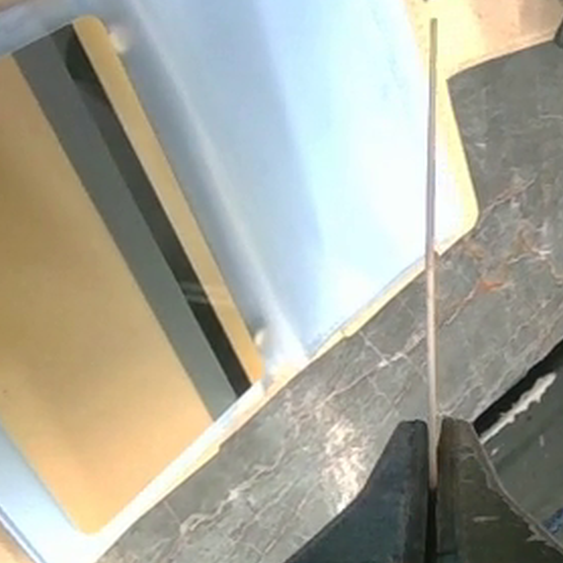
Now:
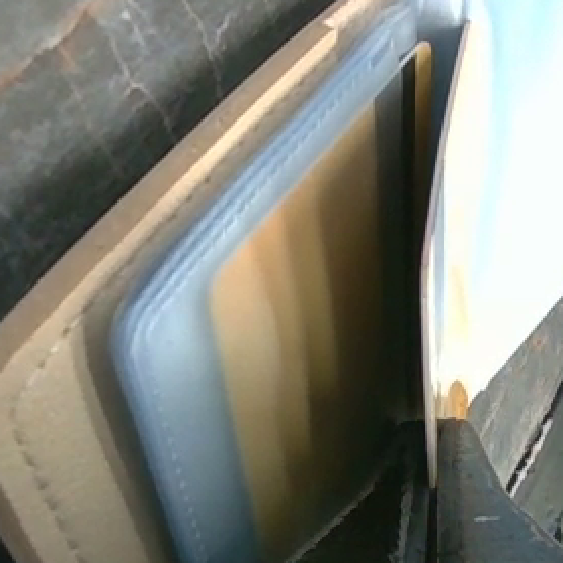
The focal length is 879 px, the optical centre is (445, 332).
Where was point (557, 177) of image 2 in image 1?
[410, 103]
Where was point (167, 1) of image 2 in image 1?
out of view
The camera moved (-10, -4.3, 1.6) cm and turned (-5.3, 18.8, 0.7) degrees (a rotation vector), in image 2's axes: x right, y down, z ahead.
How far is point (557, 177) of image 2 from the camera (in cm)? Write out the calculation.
In image 1: (410, 103)
Lens distortion: small
Corrected for the turn = (410, 103) rotated by (5.3, -18.8, -0.7) degrees = (96, -5)
Parallax in x = 96 − 557 = -461 px
Pixels from centre = 96 − 445 = -349 px
Depth = (focal length × move right − pixels from centre × move ahead) / parallax = (879 × (-10) − (-349) × 1.6) / (-461) = (-8790 − (-558.4)) / (-461) = -8231.6 / (-461) = 17.9 cm
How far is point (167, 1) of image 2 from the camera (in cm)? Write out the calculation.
In image 1: out of view, so can't triangulate
Depth ≈ 7.9 cm
